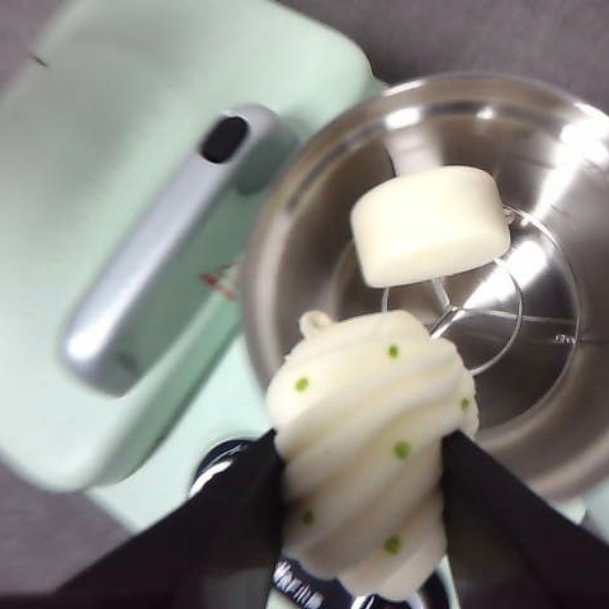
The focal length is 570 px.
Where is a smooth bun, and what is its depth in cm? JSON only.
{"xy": [432, 225], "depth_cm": 21.7}
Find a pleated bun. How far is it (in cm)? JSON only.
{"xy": [371, 452], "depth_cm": 10.6}
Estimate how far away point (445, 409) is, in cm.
11.3
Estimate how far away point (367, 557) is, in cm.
10.5
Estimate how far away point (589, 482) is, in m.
0.18
